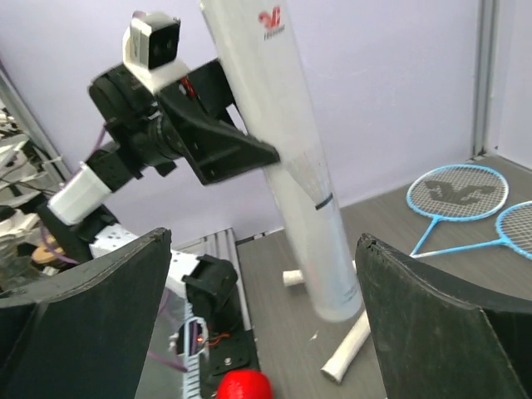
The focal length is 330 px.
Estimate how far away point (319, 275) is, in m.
0.356
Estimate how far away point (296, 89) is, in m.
0.267
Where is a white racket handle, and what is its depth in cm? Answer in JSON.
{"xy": [337, 365], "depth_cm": 46.8}
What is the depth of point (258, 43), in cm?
24.3
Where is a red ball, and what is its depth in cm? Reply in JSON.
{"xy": [241, 384], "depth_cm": 43.1}
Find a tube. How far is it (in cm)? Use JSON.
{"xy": [252, 33], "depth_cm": 23.9}
